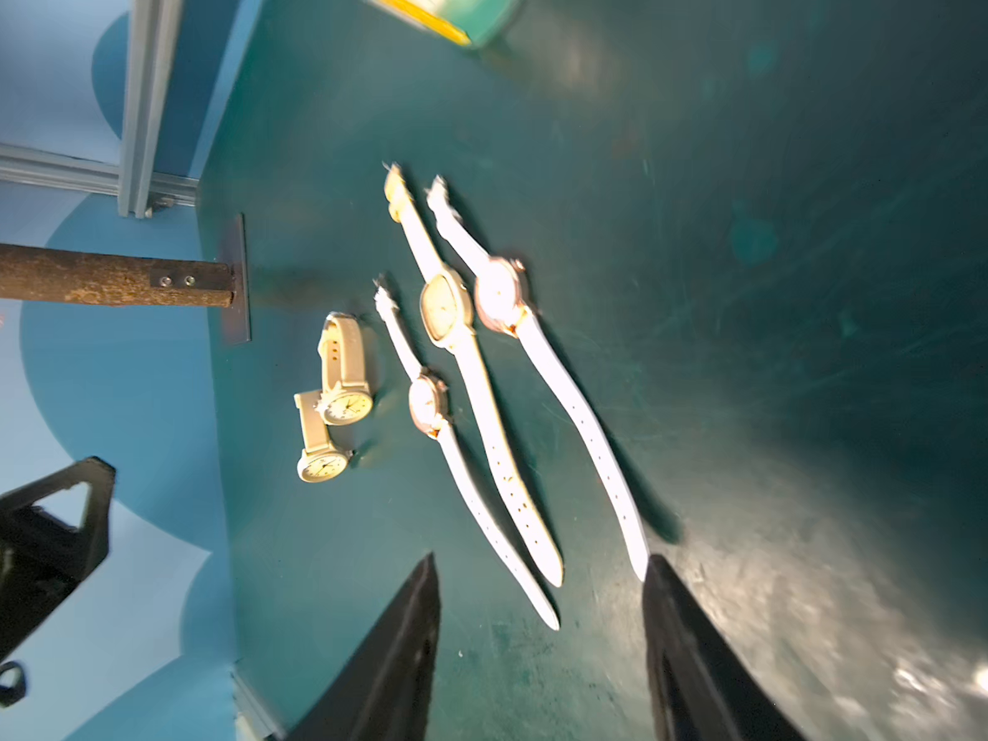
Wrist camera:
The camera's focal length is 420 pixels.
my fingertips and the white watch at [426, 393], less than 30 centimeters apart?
Yes.
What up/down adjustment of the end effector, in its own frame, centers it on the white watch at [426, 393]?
3.6 centimeters down.
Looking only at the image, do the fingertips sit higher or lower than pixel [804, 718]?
Higher.
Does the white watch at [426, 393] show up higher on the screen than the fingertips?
Yes.
